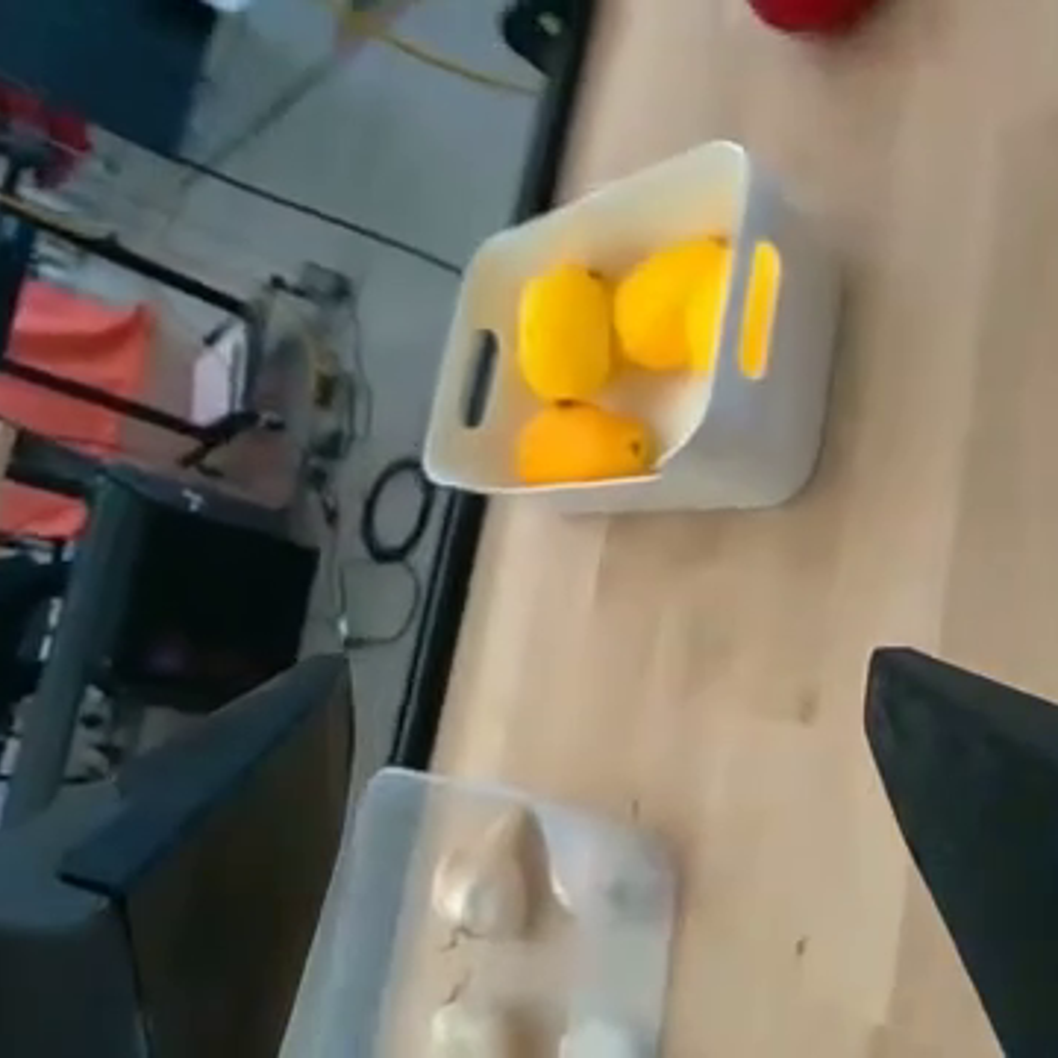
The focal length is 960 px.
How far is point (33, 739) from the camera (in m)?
2.52
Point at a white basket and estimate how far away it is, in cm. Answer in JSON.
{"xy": [739, 424], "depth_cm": 37.0}
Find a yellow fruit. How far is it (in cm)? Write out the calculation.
Location: (562, 327)
Edges: (565, 265), (565, 398)
Size in the image = 398 − 265 = 133 px
Actual size ≈ 6.4 cm
Depth = focal length × actual size ÷ size in the image = 960 × 6.4 ÷ 133 = 46.2 cm
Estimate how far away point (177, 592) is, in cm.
241.3
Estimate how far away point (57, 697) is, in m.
2.52
